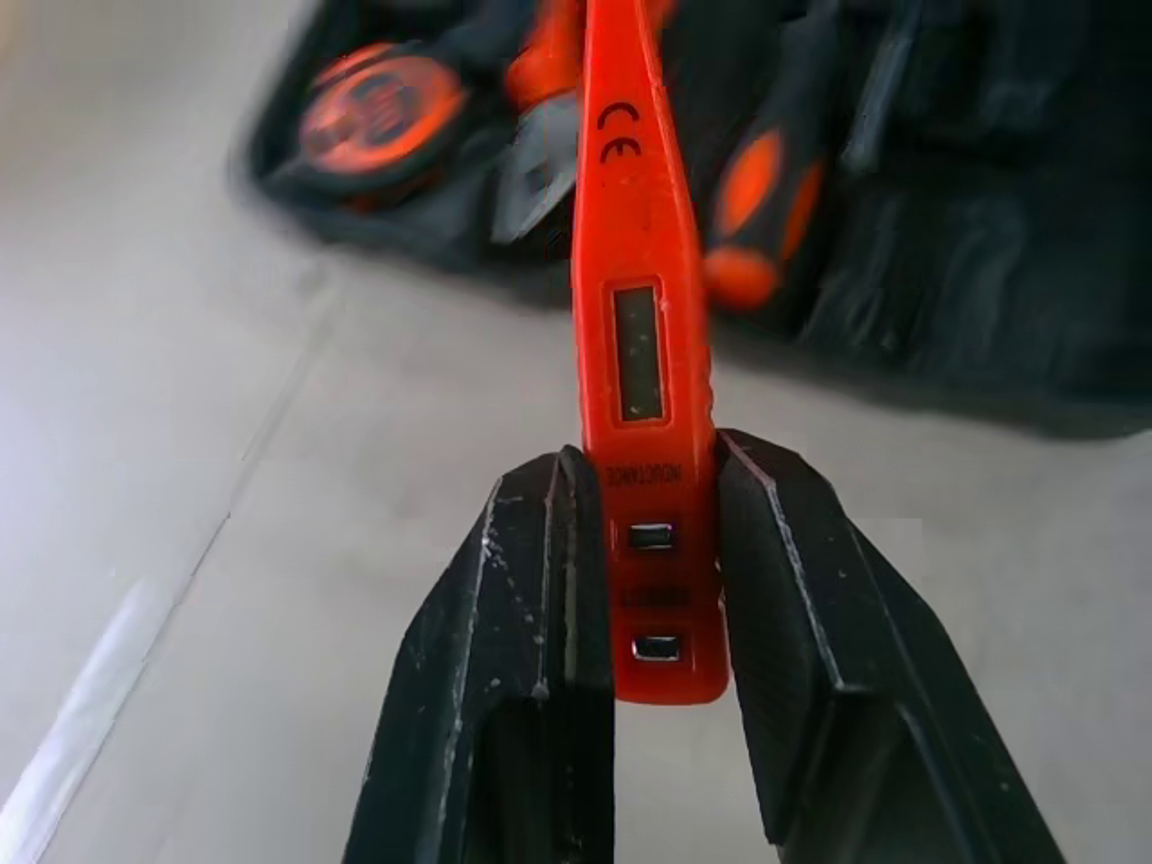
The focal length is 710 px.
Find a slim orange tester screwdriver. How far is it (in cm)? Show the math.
Pixel: (638, 287)
Opposite edges: (578, 356), (706, 347)
Span in the image = √((706 - 578)² + (356 - 347)²) = 128 px
Physical span ≈ 1.7 cm
Distance from the camera = focal length · physical span / span in the image = 710 · 1.7 / 128 = 9.4 cm
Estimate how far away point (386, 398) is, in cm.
21.1
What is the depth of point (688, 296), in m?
0.093
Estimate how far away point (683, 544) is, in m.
0.092
